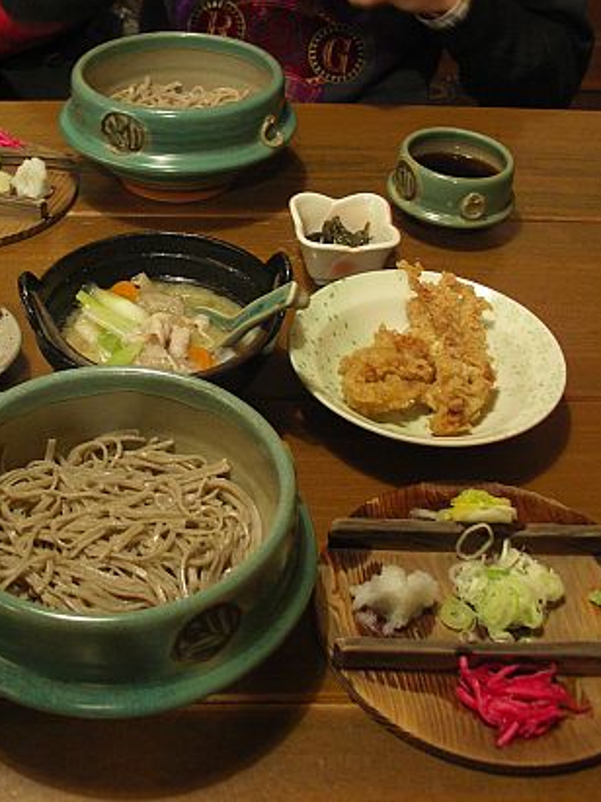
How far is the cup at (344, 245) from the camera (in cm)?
80.2
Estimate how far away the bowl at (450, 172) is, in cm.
86.6
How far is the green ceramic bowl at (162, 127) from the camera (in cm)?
90.9
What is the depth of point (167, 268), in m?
0.648
